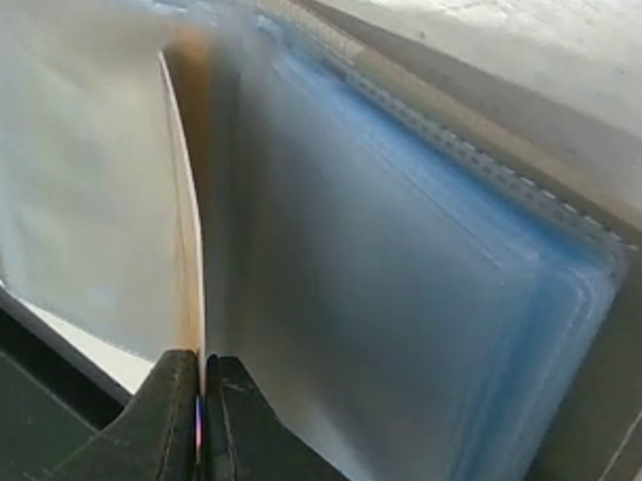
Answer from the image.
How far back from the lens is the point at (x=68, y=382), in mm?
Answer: 253 mm
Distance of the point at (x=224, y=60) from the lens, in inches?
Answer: 5.5 in
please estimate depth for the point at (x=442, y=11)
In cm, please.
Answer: 12.0 cm
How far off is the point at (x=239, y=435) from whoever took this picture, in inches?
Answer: 3.9 in
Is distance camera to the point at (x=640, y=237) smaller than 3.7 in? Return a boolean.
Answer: False
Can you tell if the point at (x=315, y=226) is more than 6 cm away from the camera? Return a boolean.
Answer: True
